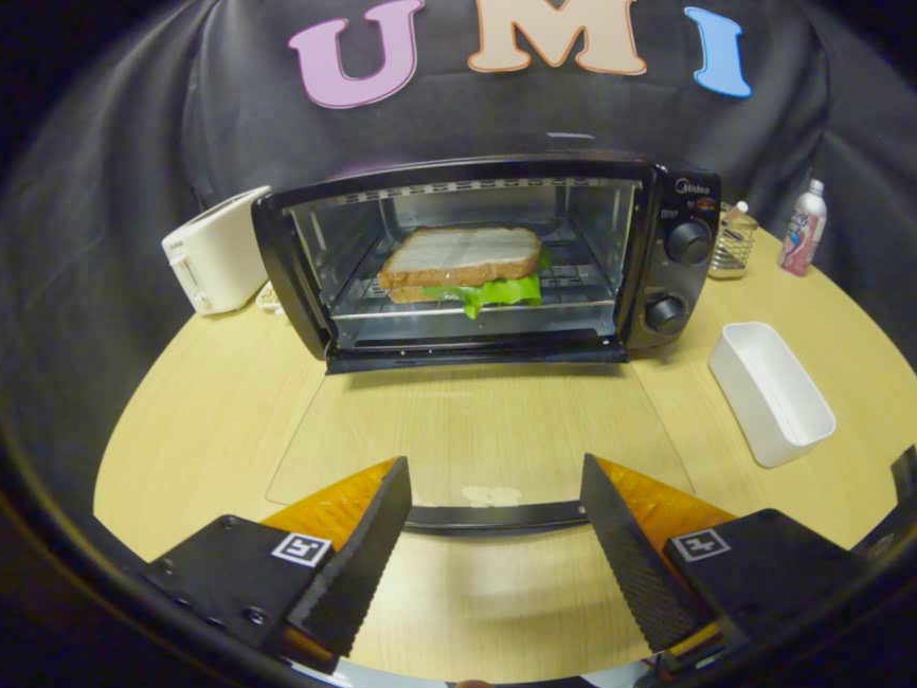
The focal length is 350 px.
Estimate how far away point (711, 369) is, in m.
0.284
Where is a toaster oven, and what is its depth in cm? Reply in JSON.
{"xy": [618, 214], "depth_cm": 23.5}
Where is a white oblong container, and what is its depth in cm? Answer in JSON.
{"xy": [745, 367], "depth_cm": 22.8}
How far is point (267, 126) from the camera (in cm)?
48.6
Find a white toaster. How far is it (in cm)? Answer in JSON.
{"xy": [210, 246], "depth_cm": 32.0}
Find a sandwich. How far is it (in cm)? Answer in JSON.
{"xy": [473, 267], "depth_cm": 24.3}
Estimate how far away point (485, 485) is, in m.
0.215
